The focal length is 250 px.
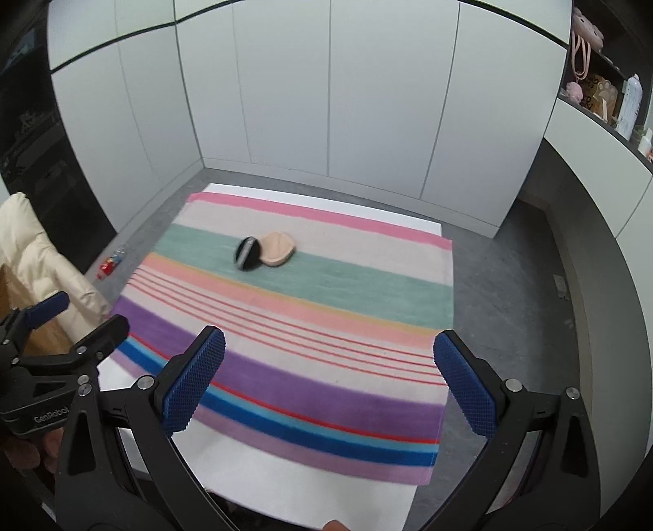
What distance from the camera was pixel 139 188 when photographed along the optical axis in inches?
41.13

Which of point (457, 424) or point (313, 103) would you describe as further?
point (313, 103)

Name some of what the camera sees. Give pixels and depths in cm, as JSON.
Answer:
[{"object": "tabletop", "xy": [403, 313], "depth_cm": 34.8}, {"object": "striped towel", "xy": [294, 326], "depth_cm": 33.5}]

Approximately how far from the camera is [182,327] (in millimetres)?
323

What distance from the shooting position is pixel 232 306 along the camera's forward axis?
0.351m

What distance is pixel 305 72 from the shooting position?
84.0cm

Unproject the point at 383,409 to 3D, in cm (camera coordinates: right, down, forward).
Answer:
(6.8, 18.5, 26.2)

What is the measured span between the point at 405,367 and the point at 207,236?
405 millimetres

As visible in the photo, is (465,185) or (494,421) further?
(465,185)

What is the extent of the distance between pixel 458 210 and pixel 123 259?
1704mm

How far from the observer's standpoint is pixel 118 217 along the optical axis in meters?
0.967

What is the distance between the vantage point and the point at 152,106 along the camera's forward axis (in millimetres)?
895

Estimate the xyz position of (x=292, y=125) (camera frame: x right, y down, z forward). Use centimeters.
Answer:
(-16.8, -62.6, 106.8)

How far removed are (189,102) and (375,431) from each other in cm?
167.7

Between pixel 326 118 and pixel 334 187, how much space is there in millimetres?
376

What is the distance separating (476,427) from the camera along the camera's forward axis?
0.200ft

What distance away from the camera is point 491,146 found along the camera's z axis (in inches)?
30.67

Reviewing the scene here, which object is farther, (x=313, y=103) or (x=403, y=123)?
(x=313, y=103)
